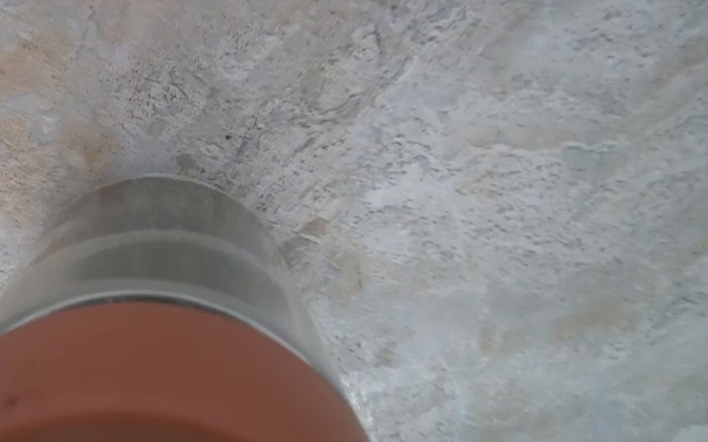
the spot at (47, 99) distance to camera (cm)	15.4
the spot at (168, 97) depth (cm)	16.5
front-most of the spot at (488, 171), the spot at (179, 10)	spot at (179, 10)
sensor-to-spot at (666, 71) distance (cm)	20.7
